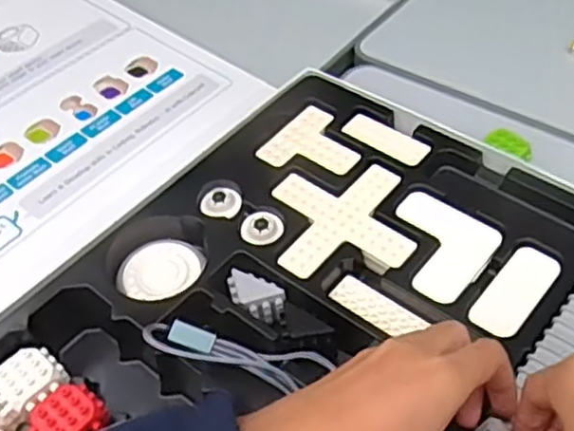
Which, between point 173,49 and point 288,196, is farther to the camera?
point 173,49

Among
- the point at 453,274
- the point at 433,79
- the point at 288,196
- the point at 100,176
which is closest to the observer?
the point at 453,274

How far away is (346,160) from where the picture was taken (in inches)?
19.34

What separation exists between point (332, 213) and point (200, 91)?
0.21m

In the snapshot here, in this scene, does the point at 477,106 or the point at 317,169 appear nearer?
the point at 317,169

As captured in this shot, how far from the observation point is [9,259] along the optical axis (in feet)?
1.66

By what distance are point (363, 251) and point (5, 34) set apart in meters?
0.43

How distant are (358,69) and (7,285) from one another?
13.48 inches

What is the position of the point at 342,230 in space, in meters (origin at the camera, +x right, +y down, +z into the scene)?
(0.036, 0.009, 0.451)

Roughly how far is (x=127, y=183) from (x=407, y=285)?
24.2cm

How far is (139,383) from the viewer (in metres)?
0.44

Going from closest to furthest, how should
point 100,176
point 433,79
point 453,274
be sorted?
point 453,274, point 100,176, point 433,79

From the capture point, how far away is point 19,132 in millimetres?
585

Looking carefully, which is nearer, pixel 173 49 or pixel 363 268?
pixel 363 268

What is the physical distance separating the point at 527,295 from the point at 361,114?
0.613 feet

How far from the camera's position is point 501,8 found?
68.1 centimetres

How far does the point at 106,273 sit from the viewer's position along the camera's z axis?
1.492ft

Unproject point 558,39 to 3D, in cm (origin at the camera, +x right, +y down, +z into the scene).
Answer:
(24.7, -16.1, 63.7)

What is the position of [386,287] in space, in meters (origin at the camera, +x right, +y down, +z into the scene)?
(0.060, 0.043, 0.427)

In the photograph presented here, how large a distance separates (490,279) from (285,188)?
0.484 feet

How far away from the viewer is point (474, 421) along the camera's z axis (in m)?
0.35

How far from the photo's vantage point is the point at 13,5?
700mm

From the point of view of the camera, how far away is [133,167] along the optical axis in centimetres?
56.1
